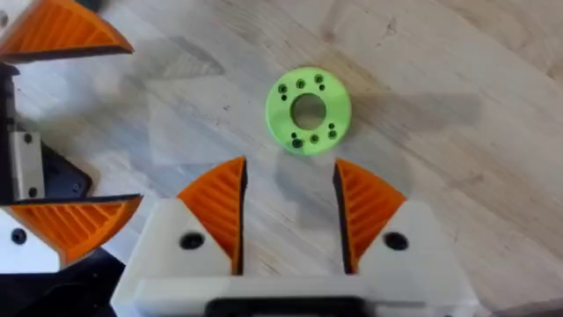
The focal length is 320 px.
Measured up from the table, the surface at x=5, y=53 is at 18.0 centimeters.
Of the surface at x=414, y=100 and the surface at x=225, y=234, the surface at x=225, y=234 is higher.
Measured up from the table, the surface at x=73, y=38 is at 16.7 centimeters.
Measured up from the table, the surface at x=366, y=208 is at 22.5 centimeters.
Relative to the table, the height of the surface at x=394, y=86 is 0.0 centimeters.
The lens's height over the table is 35.4 centimeters.
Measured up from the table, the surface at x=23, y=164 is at 16.4 centimeters.
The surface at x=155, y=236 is 25.5 centimeters above the table.
